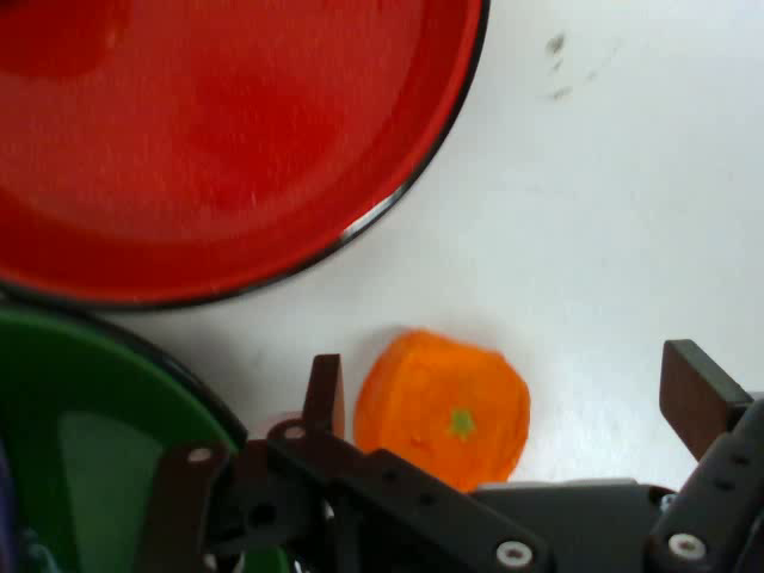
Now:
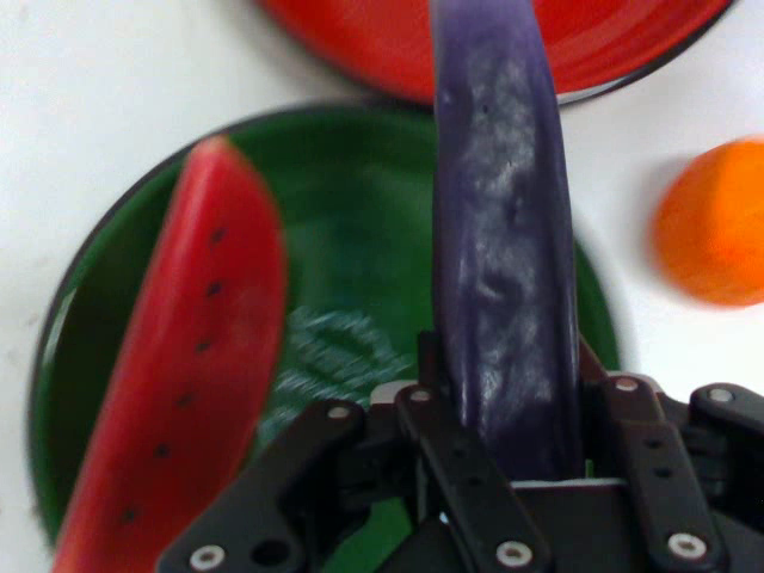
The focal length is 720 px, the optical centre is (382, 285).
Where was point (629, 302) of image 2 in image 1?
hidden
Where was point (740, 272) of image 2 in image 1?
hidden
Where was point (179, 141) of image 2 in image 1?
out of view
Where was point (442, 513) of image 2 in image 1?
on the gripper
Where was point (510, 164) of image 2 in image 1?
out of view
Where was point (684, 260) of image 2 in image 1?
hidden
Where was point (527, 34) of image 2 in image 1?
out of view
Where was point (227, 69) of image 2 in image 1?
out of view
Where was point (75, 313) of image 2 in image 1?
out of view
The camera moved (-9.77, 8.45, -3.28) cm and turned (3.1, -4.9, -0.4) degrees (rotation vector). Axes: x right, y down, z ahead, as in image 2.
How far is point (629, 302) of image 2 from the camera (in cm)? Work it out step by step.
Same point in image 1: hidden, so can't triangulate
Estimated depth ≈ 30.3 cm
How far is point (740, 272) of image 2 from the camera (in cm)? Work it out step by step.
Same point in image 1: hidden, so can't triangulate
Estimated depth ≈ 25.6 cm
